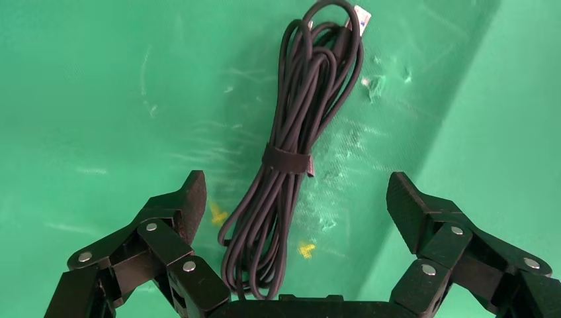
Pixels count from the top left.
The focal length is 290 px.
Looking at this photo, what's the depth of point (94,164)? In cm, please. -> 17.9 cm.
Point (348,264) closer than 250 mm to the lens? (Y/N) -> Y.
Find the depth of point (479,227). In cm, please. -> 19.3 cm.
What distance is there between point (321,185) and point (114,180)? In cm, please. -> 13.2 cm.
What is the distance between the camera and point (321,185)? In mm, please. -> 186 mm.
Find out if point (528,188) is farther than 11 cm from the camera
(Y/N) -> Y.
